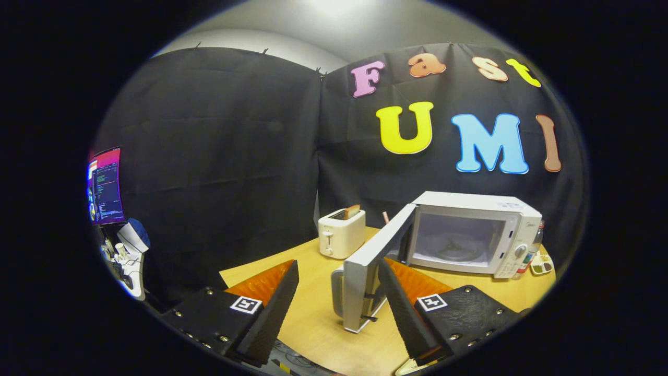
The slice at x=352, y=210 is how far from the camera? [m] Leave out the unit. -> 0.629
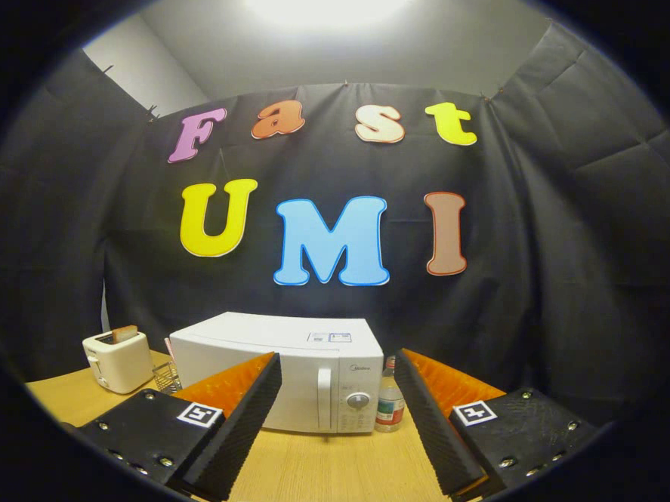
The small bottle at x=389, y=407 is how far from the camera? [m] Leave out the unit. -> 0.360
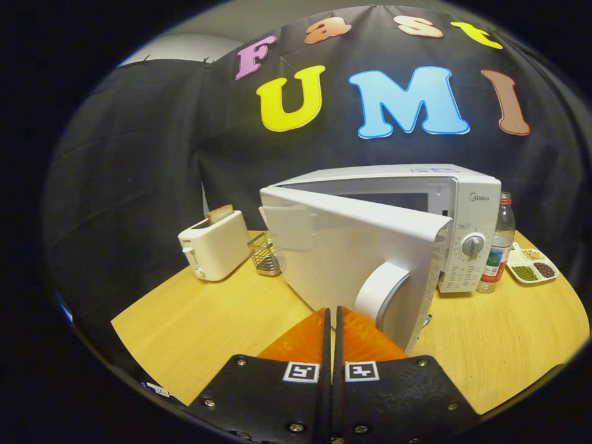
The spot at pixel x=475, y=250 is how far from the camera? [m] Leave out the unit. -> 0.210
